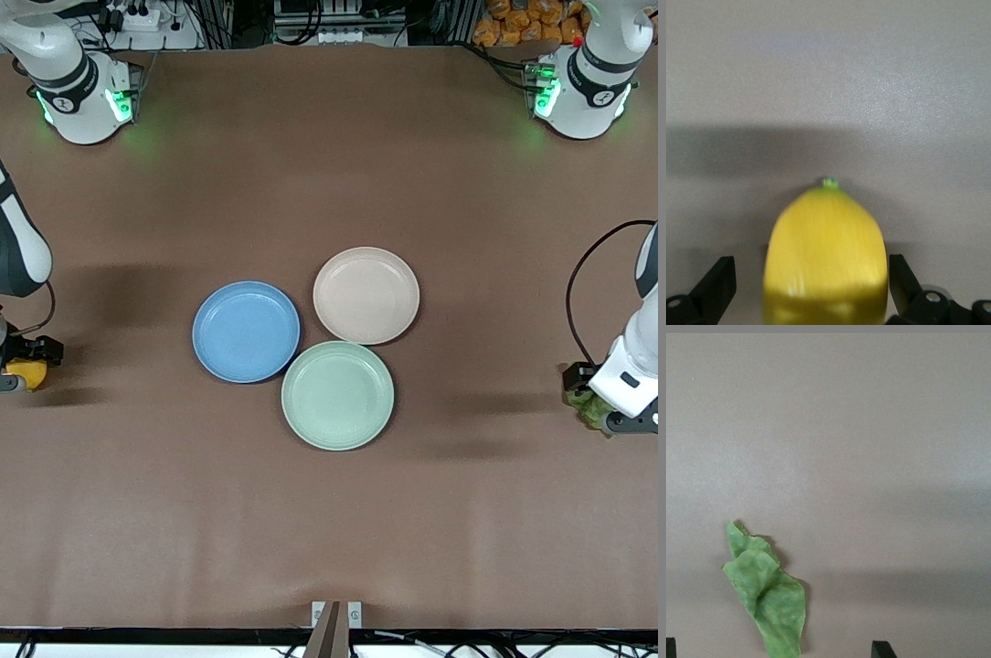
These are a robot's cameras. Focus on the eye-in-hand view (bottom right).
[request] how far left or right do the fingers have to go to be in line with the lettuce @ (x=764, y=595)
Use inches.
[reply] Measured sideways from the fingers, the position of the lettuce @ (x=764, y=595) is 0.8in to the left.
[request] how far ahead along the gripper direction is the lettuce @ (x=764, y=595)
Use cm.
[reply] The remaining forward travel before the fingers are even with the lettuce @ (x=764, y=595) is 15.3cm.
